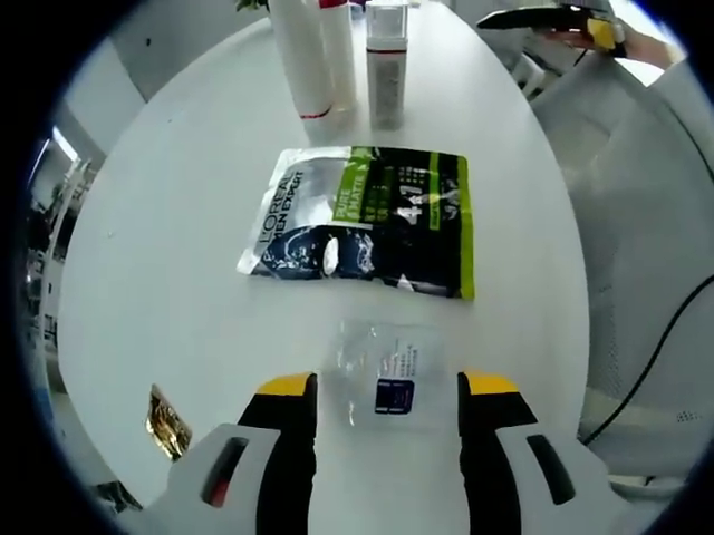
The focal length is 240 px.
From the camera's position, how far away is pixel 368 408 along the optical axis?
12.5 centimetres

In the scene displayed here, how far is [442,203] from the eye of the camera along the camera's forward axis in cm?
15.9

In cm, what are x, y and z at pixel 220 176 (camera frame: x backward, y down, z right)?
(-17.7, -9.6, -15.6)

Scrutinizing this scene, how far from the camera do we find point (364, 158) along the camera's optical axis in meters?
0.17

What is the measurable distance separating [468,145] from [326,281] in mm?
171

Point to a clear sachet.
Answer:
[386, 367]

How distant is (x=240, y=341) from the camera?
0.447 feet

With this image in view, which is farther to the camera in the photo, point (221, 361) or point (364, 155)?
point (364, 155)

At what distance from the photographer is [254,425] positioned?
0.205ft

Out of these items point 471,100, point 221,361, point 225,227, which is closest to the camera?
point 221,361

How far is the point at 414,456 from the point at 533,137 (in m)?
0.32

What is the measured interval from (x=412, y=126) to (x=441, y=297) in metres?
0.16

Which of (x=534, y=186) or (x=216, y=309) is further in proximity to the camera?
(x=534, y=186)

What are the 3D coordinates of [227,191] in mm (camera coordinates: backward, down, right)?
(-171, -76, -139)

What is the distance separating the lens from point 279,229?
0.15 metres

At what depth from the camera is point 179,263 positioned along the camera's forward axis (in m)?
0.15

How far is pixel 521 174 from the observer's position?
0.17 m

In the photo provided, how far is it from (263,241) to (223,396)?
0.12 metres
